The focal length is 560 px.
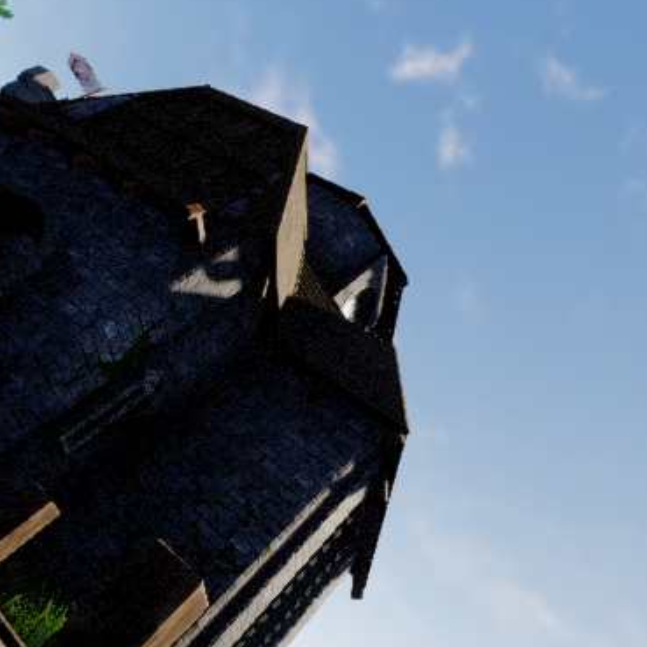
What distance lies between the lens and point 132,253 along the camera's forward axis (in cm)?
864

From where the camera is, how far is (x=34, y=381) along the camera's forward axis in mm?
6897

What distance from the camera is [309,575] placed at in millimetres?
11774

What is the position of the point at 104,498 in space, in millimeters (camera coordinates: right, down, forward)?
(-3620, 2881, 8867)

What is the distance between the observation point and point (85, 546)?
8292 millimetres

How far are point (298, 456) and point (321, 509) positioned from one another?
99cm

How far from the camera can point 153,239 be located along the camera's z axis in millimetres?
8913

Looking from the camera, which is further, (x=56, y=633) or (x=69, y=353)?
(x=69, y=353)

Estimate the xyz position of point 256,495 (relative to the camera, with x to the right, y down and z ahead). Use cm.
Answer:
(-113, 285, 907)

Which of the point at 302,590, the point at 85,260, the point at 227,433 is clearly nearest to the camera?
the point at 85,260

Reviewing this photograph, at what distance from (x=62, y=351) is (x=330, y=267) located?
872 centimetres

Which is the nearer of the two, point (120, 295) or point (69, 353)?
point (69, 353)

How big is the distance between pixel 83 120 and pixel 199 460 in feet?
24.5

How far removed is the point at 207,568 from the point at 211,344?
378cm

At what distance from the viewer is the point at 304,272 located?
1353 cm

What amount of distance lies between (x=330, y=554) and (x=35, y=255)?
28.0 ft

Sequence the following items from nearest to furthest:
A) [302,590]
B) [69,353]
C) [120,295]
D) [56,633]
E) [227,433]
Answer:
[56,633], [69,353], [120,295], [227,433], [302,590]

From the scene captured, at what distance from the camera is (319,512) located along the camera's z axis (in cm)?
953

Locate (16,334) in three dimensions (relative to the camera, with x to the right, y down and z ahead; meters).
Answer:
(-4.11, 0.15, 7.26)

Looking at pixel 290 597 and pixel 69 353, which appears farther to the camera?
pixel 290 597

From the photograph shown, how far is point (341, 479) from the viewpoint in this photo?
9703mm

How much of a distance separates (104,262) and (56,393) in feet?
7.26

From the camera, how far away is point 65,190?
981 cm
